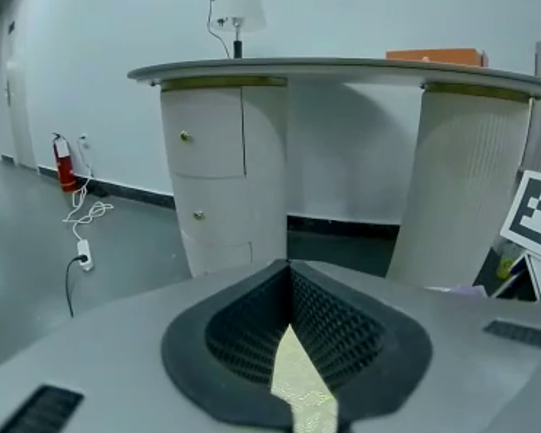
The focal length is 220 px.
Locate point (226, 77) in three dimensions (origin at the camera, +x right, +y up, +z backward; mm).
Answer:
(-105, 304, -425)

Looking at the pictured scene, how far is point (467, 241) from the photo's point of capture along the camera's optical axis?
1.483 feet

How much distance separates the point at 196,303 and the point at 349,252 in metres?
1.020

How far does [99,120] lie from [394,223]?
1919 millimetres

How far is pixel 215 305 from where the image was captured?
0.250 feet

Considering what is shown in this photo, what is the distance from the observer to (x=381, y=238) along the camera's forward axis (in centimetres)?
106.9

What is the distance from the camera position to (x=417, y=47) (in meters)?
0.583

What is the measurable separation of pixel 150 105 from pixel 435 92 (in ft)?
4.273

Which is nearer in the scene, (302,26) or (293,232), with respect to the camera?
(302,26)

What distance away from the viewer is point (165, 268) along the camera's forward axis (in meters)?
0.940

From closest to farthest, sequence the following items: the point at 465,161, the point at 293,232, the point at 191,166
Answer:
the point at 465,161 < the point at 191,166 < the point at 293,232

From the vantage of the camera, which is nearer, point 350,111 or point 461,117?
point 461,117

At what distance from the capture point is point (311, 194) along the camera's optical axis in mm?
1047

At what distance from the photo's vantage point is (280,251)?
0.817m

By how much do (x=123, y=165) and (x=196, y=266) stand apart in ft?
3.488

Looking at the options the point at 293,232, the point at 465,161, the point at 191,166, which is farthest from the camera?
the point at 293,232

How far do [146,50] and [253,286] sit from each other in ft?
4.476

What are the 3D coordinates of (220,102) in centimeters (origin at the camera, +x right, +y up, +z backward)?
(-11.9, 25.4, -45.2)

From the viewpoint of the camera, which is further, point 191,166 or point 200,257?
point 200,257

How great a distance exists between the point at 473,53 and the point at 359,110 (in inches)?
20.64

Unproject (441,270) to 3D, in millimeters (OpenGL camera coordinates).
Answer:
(457, -174, -523)

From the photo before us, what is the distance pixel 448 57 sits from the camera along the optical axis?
1.022 feet

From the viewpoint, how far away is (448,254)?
1.621 ft
